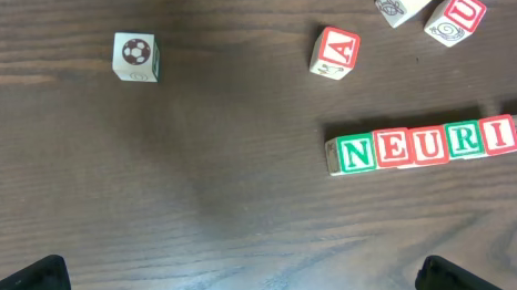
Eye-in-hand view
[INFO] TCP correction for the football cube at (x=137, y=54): 8 cm to the left, 2 cm up
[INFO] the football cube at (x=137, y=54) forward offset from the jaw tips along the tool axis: 21 cm
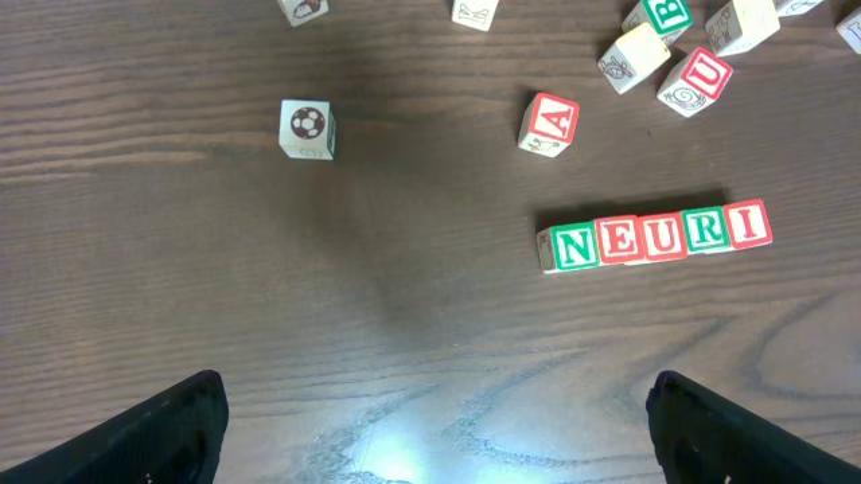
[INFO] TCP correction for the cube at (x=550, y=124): 8 cm to the right, 2 cm up
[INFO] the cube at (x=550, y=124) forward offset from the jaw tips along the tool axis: 22 cm
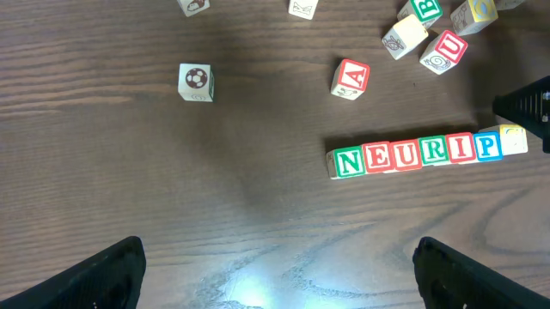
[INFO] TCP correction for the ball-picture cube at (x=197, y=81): 8 cm to the left, 2 cm up
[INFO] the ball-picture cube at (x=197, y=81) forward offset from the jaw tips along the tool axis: 21 cm
